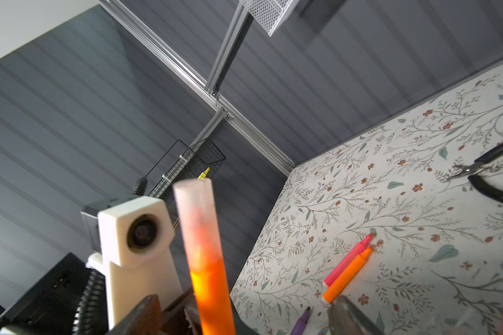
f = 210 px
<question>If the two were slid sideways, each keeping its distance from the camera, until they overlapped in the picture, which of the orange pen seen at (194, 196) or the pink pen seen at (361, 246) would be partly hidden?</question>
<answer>The pink pen</answer>
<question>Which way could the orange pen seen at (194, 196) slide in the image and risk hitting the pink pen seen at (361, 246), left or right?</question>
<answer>Right</answer>
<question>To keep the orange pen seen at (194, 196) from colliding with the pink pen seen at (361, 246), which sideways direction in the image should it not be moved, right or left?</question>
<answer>Right</answer>
